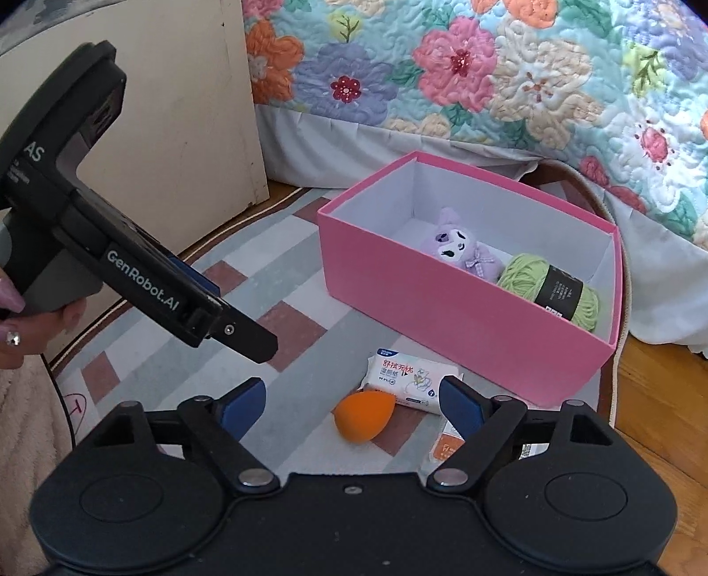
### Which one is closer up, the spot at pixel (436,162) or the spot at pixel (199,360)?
spot at pixel (199,360)

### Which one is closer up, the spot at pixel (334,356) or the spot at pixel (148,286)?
spot at pixel (148,286)

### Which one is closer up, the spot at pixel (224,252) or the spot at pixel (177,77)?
spot at pixel (177,77)

